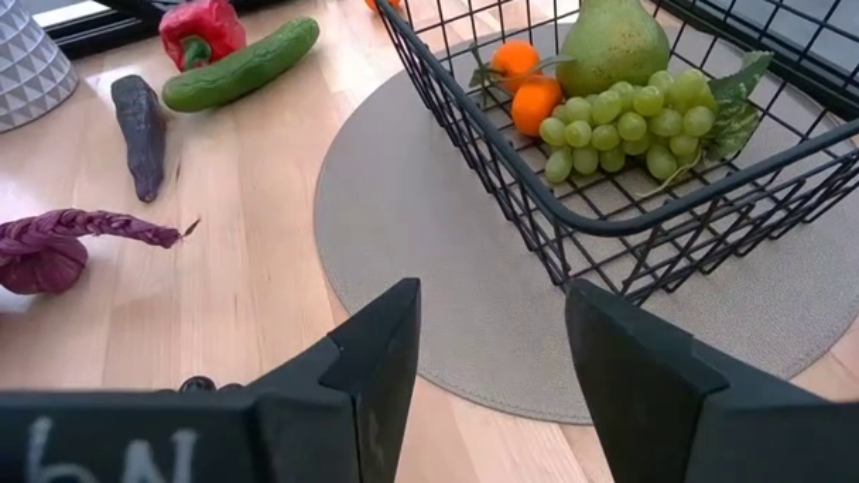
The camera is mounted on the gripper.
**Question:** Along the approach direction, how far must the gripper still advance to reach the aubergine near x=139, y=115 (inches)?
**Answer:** 12 inches

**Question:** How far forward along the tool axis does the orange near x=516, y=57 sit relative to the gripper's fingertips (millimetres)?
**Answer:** 252 millimetres

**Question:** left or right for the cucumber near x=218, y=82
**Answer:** left

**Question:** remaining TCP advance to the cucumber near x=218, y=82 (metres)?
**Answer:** 0.33 metres

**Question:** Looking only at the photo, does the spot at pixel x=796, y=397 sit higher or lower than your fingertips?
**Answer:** lower

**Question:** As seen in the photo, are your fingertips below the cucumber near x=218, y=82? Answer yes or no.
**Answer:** yes

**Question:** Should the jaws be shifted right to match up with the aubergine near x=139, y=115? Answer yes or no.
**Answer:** no

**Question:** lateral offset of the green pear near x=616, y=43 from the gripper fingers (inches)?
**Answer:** 3 inches right

